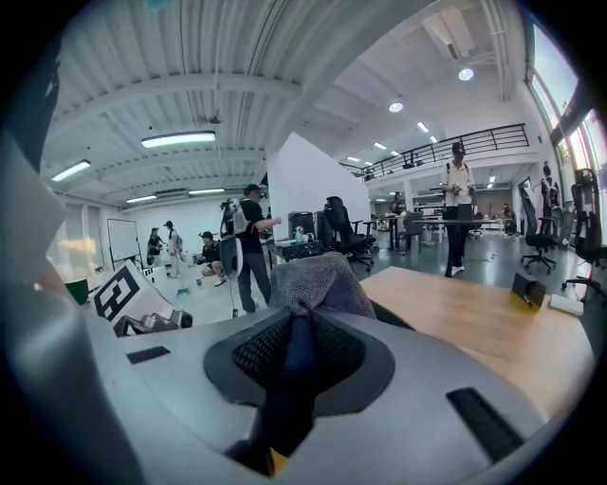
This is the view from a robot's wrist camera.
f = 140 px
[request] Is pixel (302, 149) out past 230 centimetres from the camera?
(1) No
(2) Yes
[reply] 2
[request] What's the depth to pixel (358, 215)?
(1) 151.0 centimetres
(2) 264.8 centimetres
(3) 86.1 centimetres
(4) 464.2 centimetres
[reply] 4
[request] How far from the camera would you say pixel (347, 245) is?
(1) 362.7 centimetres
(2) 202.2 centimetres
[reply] 2
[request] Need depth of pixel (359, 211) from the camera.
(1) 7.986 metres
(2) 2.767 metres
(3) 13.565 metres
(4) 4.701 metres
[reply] 4
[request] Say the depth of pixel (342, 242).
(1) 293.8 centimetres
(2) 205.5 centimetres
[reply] 2
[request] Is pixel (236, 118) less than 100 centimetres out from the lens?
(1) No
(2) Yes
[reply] 1
